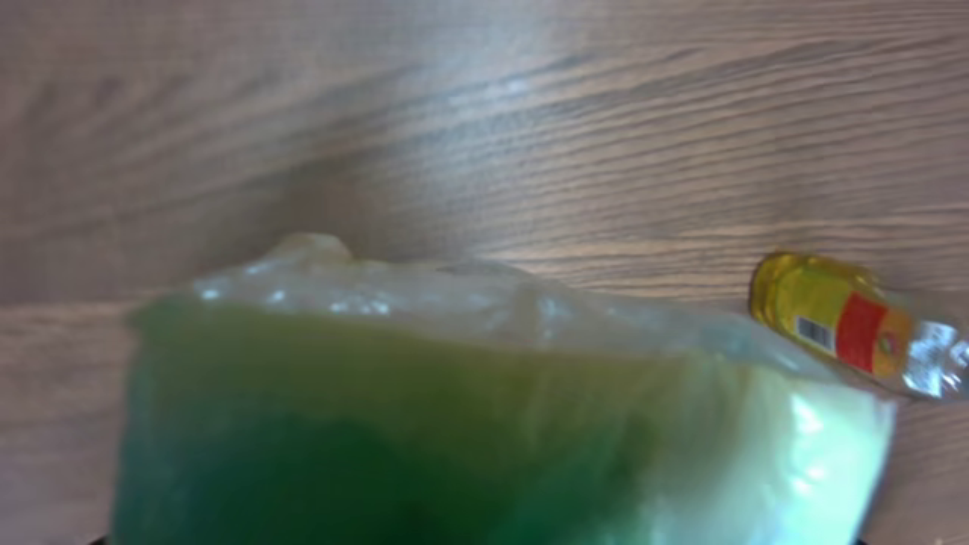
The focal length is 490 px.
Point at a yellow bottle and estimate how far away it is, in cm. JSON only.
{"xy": [872, 327], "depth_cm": 27.4}
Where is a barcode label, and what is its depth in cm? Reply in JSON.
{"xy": [812, 332], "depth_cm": 31.1}
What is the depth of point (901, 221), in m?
0.369
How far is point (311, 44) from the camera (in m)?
0.277
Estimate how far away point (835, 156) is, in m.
0.346
